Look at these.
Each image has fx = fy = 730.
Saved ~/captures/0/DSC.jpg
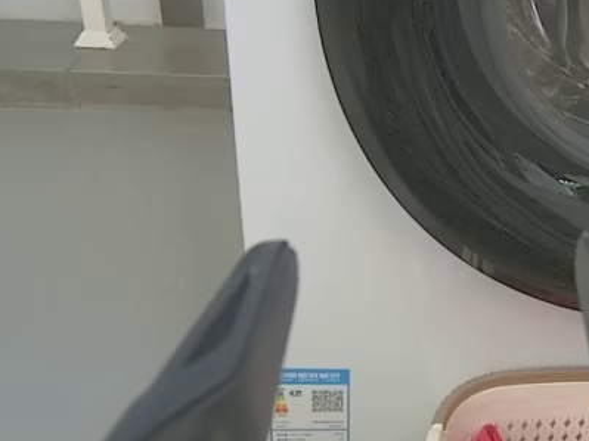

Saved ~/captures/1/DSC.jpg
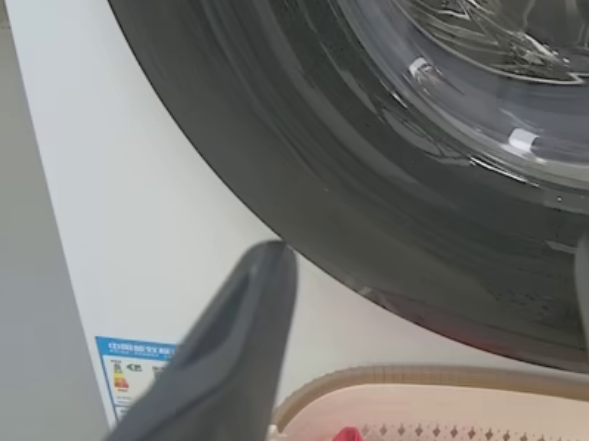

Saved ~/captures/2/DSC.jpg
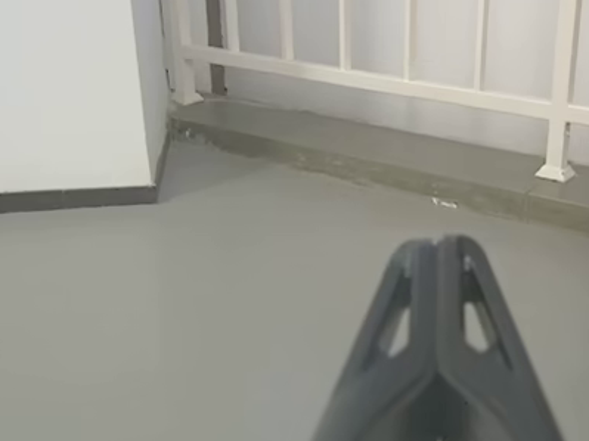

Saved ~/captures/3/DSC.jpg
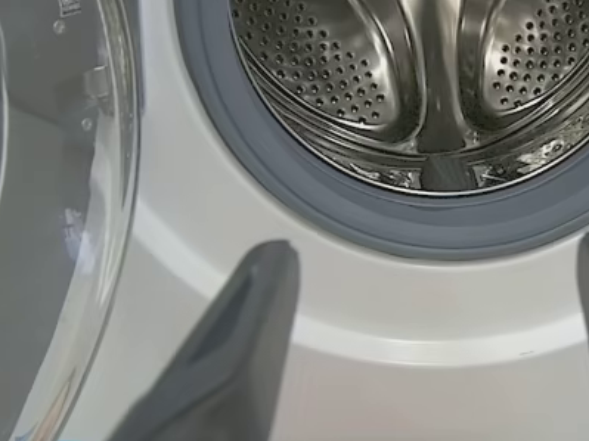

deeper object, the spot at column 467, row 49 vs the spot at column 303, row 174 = The spot at column 467, row 49
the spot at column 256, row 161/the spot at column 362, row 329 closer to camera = The spot at column 256, row 161
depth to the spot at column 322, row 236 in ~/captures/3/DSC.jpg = 489 millimeters
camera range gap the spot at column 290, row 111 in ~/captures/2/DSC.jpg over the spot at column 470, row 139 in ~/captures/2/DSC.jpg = 315 millimeters
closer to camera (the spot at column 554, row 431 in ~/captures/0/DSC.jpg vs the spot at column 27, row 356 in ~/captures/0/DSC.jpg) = The spot at column 554, row 431 in ~/captures/0/DSC.jpg
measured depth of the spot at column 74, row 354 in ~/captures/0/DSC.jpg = 790 millimeters
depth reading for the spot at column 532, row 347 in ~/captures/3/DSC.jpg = 505 millimeters
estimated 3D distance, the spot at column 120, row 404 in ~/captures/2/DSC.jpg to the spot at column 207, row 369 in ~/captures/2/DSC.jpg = 114 millimeters
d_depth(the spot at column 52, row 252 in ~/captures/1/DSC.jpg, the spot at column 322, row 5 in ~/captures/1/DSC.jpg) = 434 millimeters
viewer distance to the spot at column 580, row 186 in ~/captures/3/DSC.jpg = 456 millimeters
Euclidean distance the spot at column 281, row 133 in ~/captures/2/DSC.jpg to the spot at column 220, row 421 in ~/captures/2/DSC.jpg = 944 millimeters
